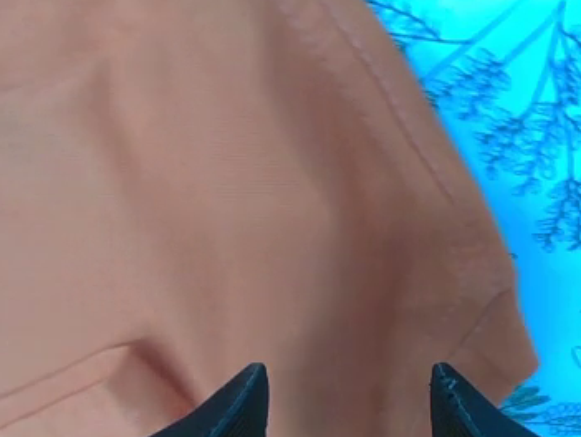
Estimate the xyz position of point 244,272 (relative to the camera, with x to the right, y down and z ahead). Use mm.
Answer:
(-12, 15, 176)

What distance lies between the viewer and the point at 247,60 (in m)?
0.16

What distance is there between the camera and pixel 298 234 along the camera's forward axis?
0.17 meters

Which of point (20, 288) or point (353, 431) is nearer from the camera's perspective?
point (353, 431)

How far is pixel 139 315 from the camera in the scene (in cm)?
19.0

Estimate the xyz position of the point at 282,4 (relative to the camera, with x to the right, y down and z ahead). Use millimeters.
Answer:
(-1, -47, 152)

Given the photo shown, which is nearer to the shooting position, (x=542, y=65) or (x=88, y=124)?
(x=542, y=65)

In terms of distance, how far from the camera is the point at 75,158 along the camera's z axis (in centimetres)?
18.6

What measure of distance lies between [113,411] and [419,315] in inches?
4.01

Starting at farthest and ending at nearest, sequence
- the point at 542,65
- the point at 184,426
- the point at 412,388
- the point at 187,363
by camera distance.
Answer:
the point at 187,363, the point at 412,388, the point at 542,65, the point at 184,426

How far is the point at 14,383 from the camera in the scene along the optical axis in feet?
0.69

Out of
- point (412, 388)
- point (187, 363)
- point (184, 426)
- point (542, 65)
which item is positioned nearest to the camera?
point (184, 426)

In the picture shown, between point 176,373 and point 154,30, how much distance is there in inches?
3.67

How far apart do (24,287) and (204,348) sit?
0.06m

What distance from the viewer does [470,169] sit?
0.500 feet

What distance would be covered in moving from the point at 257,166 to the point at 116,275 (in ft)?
0.18

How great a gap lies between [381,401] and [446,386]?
0.168 feet

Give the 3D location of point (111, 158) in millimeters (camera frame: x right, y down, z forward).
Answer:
(-47, -16, 182)

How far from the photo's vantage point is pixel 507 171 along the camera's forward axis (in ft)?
0.49

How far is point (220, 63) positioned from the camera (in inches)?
6.34

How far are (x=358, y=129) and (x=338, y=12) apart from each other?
0.03m

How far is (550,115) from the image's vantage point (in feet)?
0.47

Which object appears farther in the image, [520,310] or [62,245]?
[62,245]
